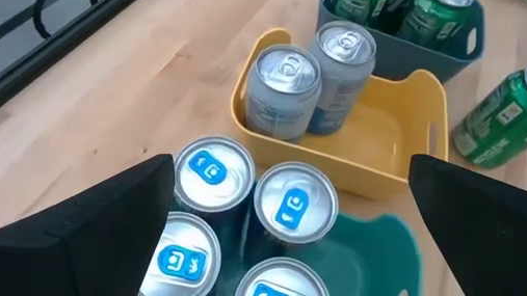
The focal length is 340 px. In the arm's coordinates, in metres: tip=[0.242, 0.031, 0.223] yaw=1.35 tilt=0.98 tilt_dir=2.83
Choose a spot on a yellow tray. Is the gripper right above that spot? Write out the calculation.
Yellow tray: at (388, 156)
Going straight down, the gripper lands at: (257, 260)
Offset right in the image ≈ 0.160 m
Offset up in the image ≈ 0.136 m
Image right, in the arm's axes = (cos(yaw), sin(yaw)) = (cos(1.35), sin(1.35)) = (0.219, 0.976)
Image up, in the arm's axes = (-sin(yaw), cos(yaw)) = (-0.976, 0.219)
Move = offset right × image right + offset up × image up = 0.160 × (0.219, 0.976) + 0.136 × (-0.976, 0.219) = (-0.098, 0.186) m
New position = tip + move = (0.242, 0.031) + (-0.098, 0.186) = (0.144, 0.217) m
Distance to move = √((-0.098)² + 0.186²) = 0.210 m
Lined up (within 0.02 m)? 0.210 ≥ 0.02, so no
